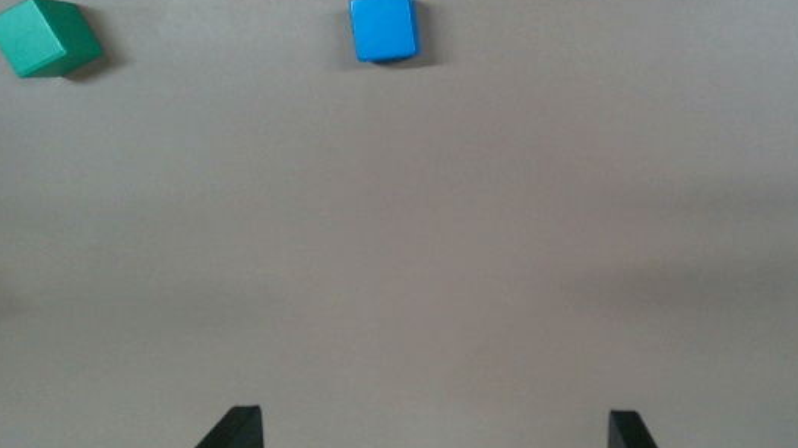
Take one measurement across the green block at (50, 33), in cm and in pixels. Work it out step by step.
True size ≈ 6.7 cm
Edges: (6, 58), (82, 17)
Size in pixels = sqrt((82 - 6)^2 + (58 - 17)^2) = 86 px
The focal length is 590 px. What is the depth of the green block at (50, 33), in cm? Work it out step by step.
Depth = focal length * true size / size in pixels = 590 * 6.7 / 86 = 46.0 cm
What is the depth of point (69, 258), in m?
0.568
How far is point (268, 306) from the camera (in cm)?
58.0
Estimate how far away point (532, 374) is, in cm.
59.7
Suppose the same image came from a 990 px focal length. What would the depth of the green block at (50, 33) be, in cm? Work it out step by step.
Depth = focal length * true size / size in pixels = 990 * 6.7 / 86 = 77.1 cm
